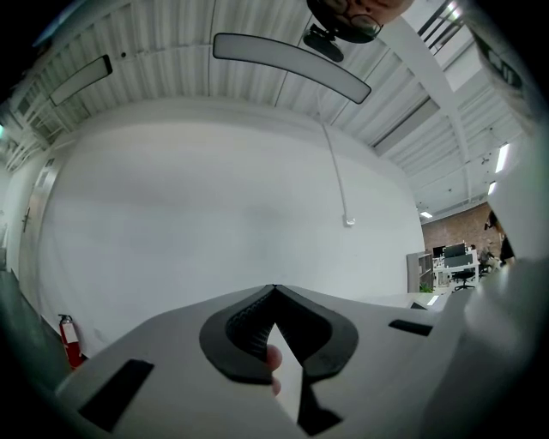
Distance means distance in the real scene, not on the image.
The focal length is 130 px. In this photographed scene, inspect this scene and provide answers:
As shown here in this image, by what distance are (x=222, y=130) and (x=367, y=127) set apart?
5.654 ft

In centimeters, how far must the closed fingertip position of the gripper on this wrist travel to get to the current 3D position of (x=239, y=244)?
58.7

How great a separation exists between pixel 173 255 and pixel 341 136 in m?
1.938

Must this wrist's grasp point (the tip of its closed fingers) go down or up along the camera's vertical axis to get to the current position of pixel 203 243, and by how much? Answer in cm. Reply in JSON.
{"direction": "down", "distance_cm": 6.4}

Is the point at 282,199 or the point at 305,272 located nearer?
the point at 305,272

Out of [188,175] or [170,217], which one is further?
[188,175]

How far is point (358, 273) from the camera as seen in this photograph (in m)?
0.821

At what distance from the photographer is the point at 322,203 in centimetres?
89.4

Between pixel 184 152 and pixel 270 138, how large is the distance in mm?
659

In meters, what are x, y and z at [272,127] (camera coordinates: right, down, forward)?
(-0.019, -0.831, 0.995)

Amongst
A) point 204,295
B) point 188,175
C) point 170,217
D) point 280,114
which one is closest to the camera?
point 204,295

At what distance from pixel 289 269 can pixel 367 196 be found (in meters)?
1.044

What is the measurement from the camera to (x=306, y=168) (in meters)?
0.948

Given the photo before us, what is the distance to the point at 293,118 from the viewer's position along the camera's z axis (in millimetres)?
1129

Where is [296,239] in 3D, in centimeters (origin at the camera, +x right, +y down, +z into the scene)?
(13.0, 11.0, 75.8)

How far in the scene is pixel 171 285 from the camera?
505 millimetres

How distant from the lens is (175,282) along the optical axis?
0.515m

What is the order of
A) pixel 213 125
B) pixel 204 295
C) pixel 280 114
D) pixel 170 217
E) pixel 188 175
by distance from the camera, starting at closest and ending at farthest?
pixel 204 295 → pixel 170 217 → pixel 188 175 → pixel 213 125 → pixel 280 114

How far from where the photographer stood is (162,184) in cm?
61.8

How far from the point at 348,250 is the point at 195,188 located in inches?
42.93

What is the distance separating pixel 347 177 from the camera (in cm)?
107.4

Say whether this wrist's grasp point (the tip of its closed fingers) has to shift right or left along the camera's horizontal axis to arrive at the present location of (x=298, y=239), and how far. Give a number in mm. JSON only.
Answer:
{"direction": "right", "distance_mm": 133}

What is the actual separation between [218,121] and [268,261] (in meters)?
1.147

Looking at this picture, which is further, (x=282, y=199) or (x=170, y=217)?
(x=282, y=199)

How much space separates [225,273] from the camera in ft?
1.968

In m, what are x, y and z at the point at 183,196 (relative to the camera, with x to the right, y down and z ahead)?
(-0.519, -0.139, 0.640)

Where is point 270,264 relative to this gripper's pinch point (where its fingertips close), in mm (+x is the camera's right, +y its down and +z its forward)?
(-29, 180, 565)
